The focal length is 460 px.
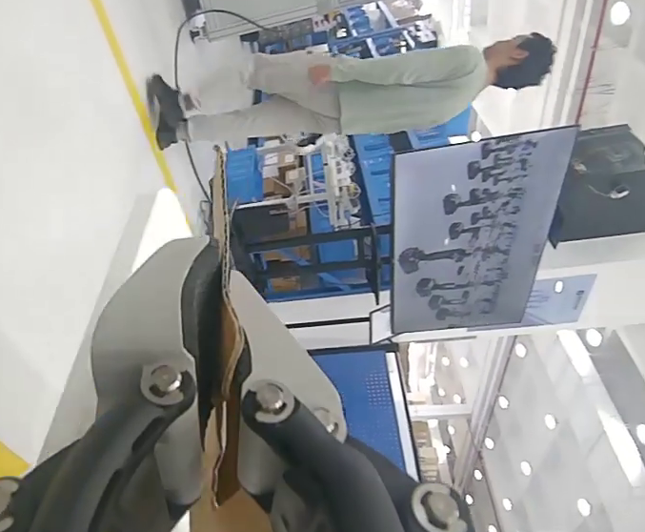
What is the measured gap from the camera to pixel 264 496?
3.44 inches

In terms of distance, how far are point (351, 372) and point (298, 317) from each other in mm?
735

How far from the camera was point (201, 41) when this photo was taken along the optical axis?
3.080 meters

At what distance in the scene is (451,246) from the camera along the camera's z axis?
2684mm

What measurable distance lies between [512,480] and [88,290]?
654.3 cm

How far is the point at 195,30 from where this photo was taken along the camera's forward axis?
287.6 cm

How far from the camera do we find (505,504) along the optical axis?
20.921 ft

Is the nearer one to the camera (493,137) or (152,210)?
(152,210)

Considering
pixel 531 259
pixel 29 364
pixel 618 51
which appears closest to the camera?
pixel 29 364

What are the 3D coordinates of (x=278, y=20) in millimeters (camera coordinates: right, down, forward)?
(-271, -1559, 2913)

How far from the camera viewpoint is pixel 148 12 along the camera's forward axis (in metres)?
2.077

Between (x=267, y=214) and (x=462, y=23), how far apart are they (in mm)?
5092

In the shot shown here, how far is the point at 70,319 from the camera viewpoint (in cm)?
115.7

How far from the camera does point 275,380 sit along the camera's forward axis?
0.306 ft

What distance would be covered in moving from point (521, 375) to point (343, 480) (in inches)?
268.64

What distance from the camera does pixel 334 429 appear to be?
0.283ft

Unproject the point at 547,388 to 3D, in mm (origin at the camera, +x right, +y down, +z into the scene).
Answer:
(2684, 1484, 6073)

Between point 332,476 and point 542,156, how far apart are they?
8.236 ft

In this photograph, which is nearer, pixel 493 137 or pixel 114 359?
pixel 114 359

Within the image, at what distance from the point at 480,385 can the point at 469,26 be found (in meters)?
4.631

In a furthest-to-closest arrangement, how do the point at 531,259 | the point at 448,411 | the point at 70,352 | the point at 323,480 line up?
the point at 448,411 > the point at 531,259 > the point at 70,352 > the point at 323,480

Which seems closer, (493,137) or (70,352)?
(70,352)

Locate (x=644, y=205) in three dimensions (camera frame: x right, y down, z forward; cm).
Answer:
(220.2, -41.5, 358.5)
